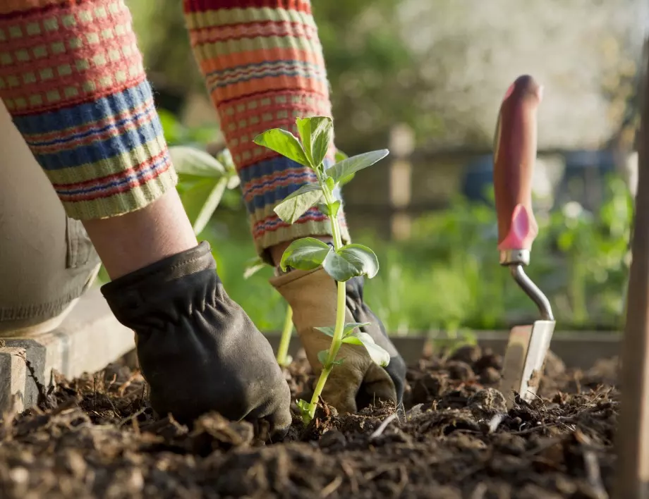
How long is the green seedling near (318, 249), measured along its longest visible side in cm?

~20.5cm

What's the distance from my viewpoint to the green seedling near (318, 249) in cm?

~70.4cm

